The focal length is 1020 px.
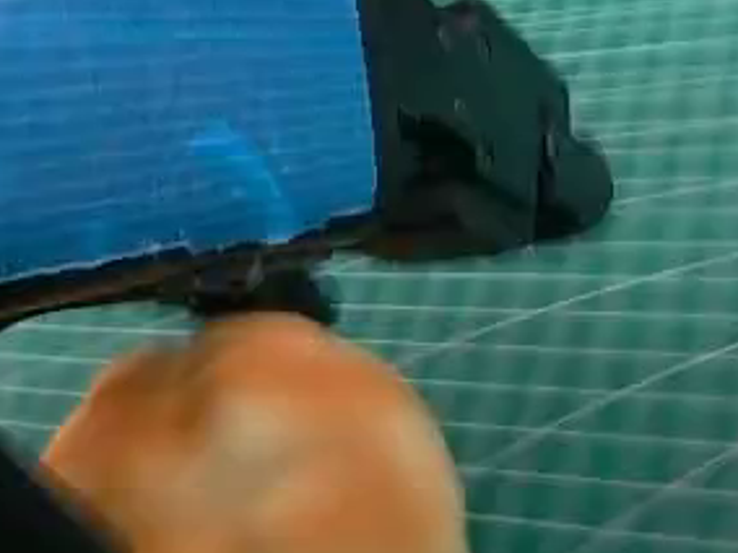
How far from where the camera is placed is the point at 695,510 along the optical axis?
6.41 inches

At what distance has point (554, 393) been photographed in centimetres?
18.8

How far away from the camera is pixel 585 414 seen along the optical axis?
18.2 cm

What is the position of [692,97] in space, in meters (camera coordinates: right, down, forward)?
(0.072, -0.040, 0.235)

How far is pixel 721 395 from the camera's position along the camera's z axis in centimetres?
17.7

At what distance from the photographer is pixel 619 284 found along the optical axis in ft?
0.662

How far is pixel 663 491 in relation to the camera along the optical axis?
16.7cm

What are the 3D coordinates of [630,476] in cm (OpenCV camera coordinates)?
(4.4, 3.4, 17.1)

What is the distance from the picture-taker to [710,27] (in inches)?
9.88

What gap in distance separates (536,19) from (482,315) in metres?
0.102

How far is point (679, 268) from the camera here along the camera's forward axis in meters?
0.200

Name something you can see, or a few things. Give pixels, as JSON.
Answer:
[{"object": "golden bun", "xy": [271, 536]}]
